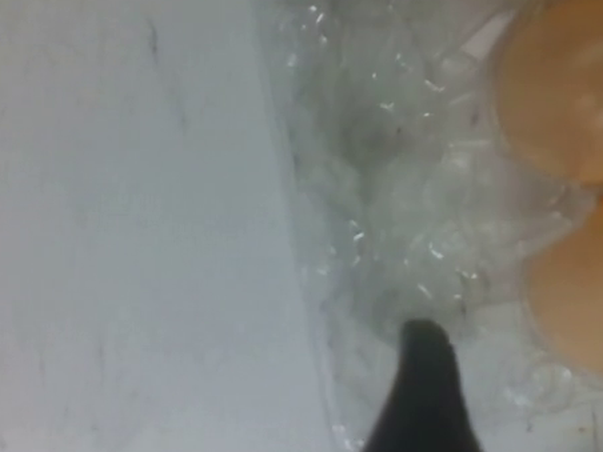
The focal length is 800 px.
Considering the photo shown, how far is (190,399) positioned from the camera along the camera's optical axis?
8.72 inches

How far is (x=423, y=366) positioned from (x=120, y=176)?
0.139 metres

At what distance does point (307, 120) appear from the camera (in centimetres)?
21.6

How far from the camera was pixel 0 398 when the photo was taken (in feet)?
0.712

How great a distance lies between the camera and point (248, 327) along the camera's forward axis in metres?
0.221

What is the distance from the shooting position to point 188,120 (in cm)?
21.7

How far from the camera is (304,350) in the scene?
0.727ft

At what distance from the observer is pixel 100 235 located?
0.714ft

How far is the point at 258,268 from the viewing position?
0.219 meters

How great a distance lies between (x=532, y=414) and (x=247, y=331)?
84 mm

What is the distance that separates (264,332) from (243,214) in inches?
1.31

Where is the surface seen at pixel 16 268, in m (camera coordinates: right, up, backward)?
(-0.075, -0.011, -0.216)

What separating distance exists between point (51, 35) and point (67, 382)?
0.092 meters

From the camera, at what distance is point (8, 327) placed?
8.51 inches

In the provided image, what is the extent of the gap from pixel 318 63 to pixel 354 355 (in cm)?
8.0

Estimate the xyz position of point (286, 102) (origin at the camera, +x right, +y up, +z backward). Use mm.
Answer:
(-4, 33, -216)

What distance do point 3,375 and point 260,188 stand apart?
0.275 ft

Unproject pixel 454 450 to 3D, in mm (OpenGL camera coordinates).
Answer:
(15, -22, -78)
